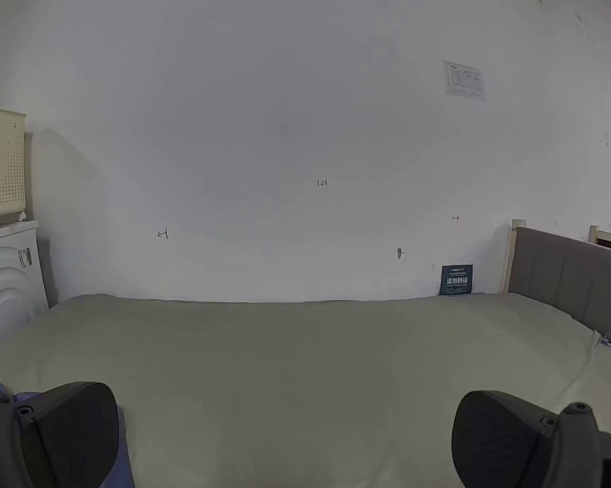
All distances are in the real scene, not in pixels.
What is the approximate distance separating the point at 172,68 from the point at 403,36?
39.15 inches

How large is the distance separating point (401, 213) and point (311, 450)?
99.7cm

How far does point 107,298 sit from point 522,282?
71.91 inches

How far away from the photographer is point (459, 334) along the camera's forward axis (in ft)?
2.806

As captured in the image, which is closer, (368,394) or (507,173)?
(368,394)

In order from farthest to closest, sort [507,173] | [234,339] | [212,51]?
1. [507,173]
2. [212,51]
3. [234,339]

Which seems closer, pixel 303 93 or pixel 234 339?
pixel 234 339

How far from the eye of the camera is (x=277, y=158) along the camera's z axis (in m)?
1.127

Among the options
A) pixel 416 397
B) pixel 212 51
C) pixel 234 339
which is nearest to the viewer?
pixel 416 397

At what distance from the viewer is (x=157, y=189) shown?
1098 millimetres

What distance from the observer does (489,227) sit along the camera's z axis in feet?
4.184

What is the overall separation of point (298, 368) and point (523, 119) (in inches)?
61.63

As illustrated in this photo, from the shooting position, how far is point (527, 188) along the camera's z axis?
4.145 feet

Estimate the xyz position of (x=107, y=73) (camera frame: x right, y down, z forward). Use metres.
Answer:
(-0.843, -0.752, 0.973)

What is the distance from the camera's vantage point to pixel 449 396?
57.1 cm

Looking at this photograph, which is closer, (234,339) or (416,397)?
(416,397)

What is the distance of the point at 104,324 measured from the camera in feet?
2.747

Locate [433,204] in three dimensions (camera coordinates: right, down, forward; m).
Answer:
(0.559, -0.174, 1.225)

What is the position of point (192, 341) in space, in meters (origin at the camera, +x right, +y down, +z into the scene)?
(-0.331, 0.287, 0.810)

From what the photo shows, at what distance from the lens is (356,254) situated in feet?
4.028

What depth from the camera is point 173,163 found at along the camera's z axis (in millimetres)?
1086

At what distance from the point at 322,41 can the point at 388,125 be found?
1.456ft

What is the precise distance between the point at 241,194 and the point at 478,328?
996 millimetres
